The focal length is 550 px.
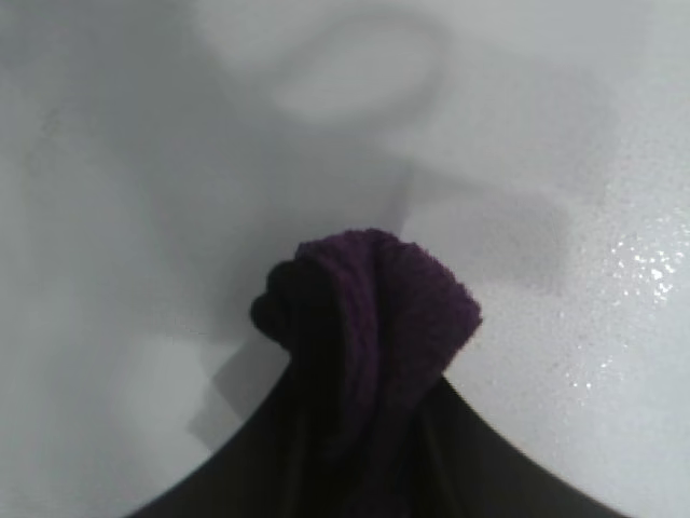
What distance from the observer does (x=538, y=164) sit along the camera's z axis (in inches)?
5.28

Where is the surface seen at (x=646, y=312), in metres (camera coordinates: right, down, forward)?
(0.075, 0.016, 0.140)

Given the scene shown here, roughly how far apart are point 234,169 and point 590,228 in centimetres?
9.0

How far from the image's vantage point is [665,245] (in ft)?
0.443

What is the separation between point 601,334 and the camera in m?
0.142

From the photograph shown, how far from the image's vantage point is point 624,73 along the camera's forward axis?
0.128 meters

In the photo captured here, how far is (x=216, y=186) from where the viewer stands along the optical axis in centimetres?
14.6

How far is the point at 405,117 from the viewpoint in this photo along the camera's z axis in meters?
0.135

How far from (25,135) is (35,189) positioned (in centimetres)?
1.4

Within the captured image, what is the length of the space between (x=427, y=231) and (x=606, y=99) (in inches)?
2.01

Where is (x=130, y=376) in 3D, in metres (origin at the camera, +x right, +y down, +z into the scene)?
(-0.064, 0.038, 0.164)

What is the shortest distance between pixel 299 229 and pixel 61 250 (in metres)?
0.068

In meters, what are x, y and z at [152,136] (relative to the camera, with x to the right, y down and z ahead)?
(-0.051, -0.029, 0.145)

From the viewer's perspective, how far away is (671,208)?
0.133 metres

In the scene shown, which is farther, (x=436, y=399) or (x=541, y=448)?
(x=541, y=448)

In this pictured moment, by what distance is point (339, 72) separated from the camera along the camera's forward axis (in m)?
0.135

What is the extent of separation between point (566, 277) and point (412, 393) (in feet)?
0.210

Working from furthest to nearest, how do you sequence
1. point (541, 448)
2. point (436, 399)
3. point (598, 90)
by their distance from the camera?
1. point (541, 448)
2. point (598, 90)
3. point (436, 399)

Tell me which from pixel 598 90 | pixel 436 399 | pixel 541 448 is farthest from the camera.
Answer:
pixel 541 448

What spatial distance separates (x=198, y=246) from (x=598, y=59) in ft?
0.358

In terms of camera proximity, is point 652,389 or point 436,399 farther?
point 652,389

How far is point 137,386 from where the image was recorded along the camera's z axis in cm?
16.5

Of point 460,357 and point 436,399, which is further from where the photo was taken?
point 460,357
